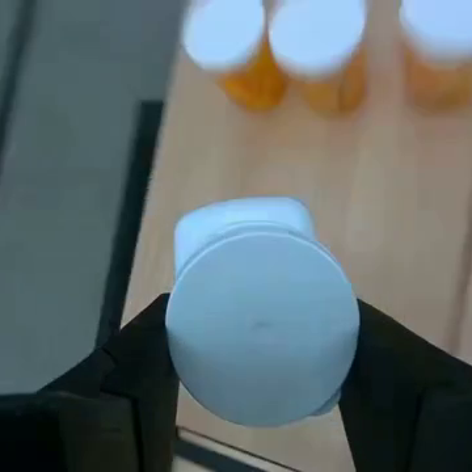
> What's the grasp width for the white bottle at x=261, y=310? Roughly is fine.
4 centimeters.
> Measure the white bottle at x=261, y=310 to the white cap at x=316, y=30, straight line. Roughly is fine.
17 centimeters.
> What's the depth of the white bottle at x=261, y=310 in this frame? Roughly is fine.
8 centimeters.
